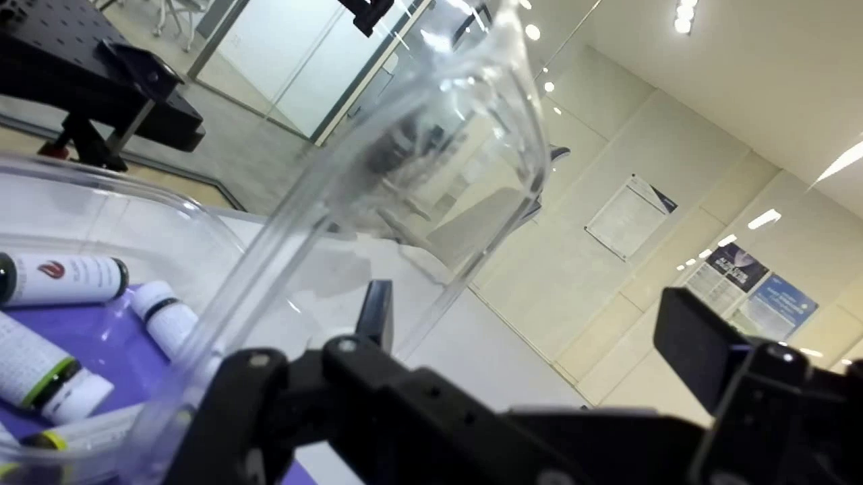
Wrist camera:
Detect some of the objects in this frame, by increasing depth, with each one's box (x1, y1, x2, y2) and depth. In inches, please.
white bottle: [20, 404, 144, 451]; 7.3 in
white bottle: [0, 313, 113, 424]; 7.4 in
white bottle: [0, 253, 129, 307]; 8.7 in
white bottle: [131, 280, 198, 360]; 10.4 in
black perforated metal plate: [0, 0, 204, 151]; 14.6 in
blue poster: [750, 273, 818, 329]; 149.6 in
white paper notice: [684, 263, 746, 315]; 156.1 in
white paper notice: [585, 174, 677, 260]; 163.6 in

